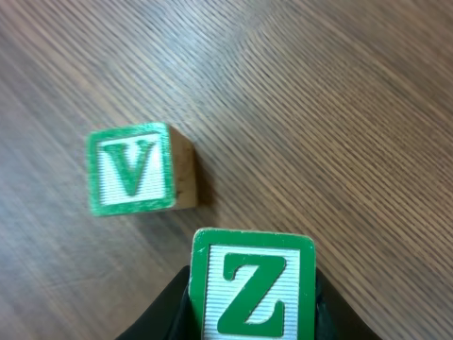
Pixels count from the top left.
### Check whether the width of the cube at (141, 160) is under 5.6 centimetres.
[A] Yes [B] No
[A]

